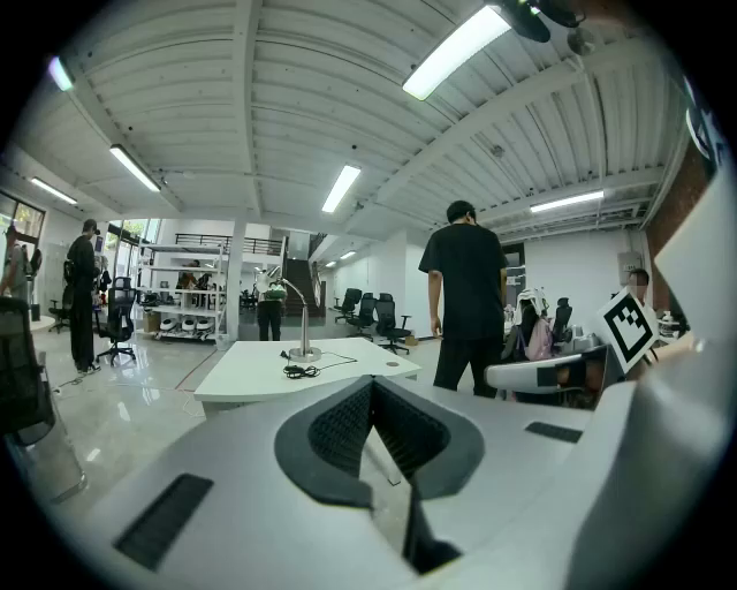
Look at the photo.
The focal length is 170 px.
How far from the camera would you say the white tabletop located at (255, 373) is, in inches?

20.3

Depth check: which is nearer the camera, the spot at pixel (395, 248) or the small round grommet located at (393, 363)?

small round grommet located at (393, 363)

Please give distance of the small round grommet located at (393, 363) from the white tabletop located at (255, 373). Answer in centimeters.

55.2

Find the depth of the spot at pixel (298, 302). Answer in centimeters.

526.3

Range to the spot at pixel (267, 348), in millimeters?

793

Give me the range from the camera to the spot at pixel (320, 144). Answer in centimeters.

169.3

